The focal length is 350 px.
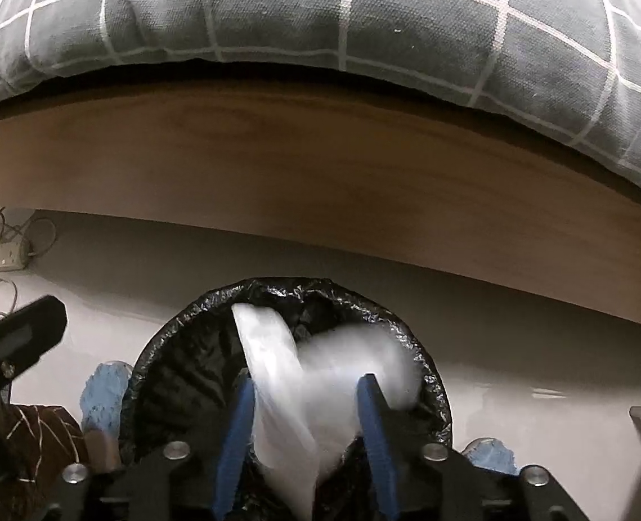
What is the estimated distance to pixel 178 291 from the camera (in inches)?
21.38

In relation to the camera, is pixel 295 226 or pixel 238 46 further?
pixel 295 226

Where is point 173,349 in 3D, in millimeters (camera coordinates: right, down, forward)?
(-128, 75, 277)

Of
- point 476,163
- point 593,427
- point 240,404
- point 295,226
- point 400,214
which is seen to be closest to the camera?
point 240,404

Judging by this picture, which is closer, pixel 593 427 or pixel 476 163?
pixel 476 163

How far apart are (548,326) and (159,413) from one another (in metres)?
0.620

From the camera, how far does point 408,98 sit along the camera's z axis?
0.480 ft

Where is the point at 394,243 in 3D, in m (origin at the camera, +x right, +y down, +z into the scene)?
(0.058, -0.014, 0.267)

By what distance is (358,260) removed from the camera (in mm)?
561

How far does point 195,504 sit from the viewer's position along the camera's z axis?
55 mm

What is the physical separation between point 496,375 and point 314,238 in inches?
16.28

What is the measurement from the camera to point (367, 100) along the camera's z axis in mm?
149

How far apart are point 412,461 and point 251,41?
0.142 meters

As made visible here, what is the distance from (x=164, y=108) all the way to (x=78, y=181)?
15.6 cm

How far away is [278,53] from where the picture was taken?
113 mm

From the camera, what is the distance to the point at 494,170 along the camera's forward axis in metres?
0.166

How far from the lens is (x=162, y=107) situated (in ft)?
0.550
